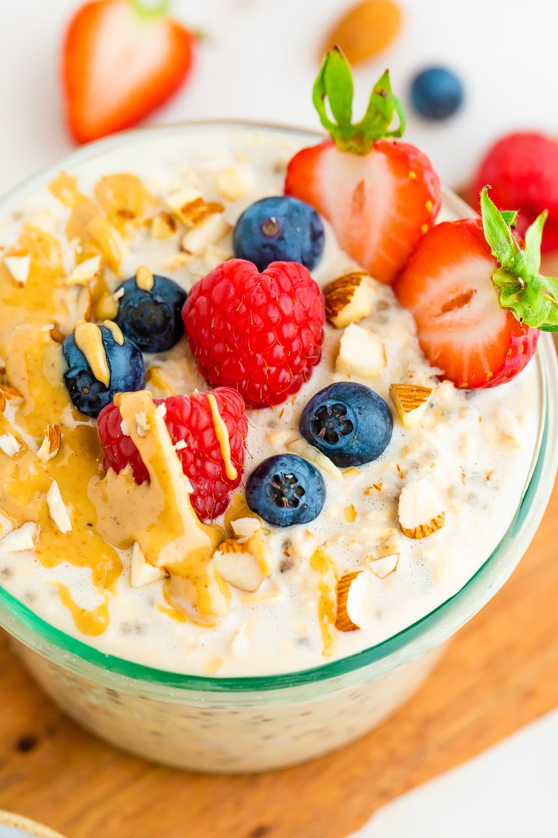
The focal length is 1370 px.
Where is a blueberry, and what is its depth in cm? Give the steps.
Location: (347, 423)
Endpoints: (303, 410), (391, 436)
Size in the image = √((391 − 303)² + (436 − 410)²) = 92 px
Real size ≈ 1.5 cm
Depth = focal length × real size ÷ size in the image = 1370 × 1.5 ÷ 92 = 22.3 cm
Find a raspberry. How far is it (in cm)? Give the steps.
Location: (195, 449)
Endpoints: (99, 431), (244, 454)
Size in the image = √((244 − 99)² + (454 − 431)²) = 147 px
Real size ≈ 2.4 cm
Depth = focal length × real size ÷ size in the image = 1370 × 2.4 ÷ 147 = 22.4 cm
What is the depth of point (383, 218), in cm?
24.4
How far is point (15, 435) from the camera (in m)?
0.231
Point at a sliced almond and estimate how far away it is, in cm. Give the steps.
Location: (244, 558)
Endpoints: (241, 590), (249, 519)
Size in the image = √((249 − 241)² + (590 − 519)²) = 71 px
Real size ≈ 1.2 cm
Depth = focal length × real size ÷ size in the image = 1370 × 1.2 ÷ 71 = 23.2 cm
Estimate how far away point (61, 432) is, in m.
0.230
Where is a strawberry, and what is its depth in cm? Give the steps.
Location: (366, 174)
Endpoints: (326, 55), (395, 276)
Size in the image = √((395 − 326)² + (276 − 55)²) = 232 px
Real size ≈ 4.1 cm
Depth = focal length × real size ÷ size in the image = 1370 × 4.1 ÷ 232 = 24.2 cm
